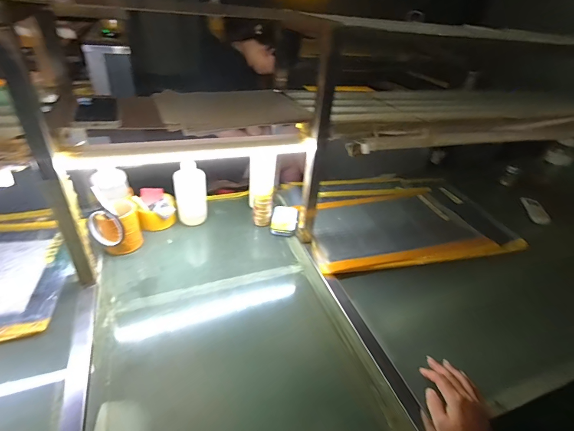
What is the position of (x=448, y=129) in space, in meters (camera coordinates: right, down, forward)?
(0.602, -0.318, 1.234)

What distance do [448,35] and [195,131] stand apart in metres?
1.04

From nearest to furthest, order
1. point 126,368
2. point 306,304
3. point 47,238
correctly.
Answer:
point 126,368
point 306,304
point 47,238

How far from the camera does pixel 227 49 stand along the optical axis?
1.84 meters

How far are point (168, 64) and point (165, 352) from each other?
2.41 meters

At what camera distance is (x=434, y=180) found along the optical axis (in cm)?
127.2

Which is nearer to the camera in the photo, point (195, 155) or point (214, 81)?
point (195, 155)

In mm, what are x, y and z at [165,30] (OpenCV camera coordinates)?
(-835, -1274, 2290)

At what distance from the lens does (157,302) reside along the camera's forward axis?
2.181 ft

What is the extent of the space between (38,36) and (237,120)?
416 mm

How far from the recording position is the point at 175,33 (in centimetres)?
227.7

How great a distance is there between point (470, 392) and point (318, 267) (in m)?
0.38

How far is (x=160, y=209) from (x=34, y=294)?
1.014 feet

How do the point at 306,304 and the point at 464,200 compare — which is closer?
the point at 306,304

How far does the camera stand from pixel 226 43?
180.4 cm

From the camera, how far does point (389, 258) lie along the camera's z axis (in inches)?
33.31

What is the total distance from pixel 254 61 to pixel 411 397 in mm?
1395

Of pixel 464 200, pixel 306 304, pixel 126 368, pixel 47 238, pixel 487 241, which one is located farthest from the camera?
pixel 464 200

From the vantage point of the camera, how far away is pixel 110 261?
0.76 meters

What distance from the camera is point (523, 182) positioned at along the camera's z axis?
1297mm

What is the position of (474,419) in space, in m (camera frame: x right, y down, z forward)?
(0.283, 0.307, 0.501)

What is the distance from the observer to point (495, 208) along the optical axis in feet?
4.94

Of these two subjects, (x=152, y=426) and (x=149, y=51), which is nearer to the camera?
(x=152, y=426)
